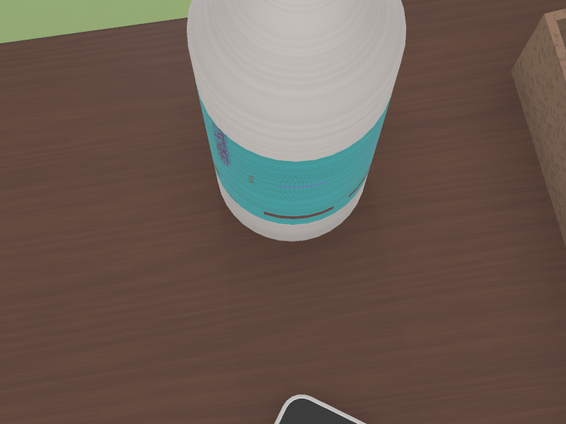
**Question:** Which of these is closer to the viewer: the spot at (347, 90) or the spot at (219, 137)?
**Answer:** spot at (347, 90)

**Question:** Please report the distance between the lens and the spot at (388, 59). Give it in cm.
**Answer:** 37.4

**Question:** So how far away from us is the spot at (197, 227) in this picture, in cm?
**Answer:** 56.0

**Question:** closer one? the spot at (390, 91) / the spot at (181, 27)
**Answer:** spot at (390, 91)

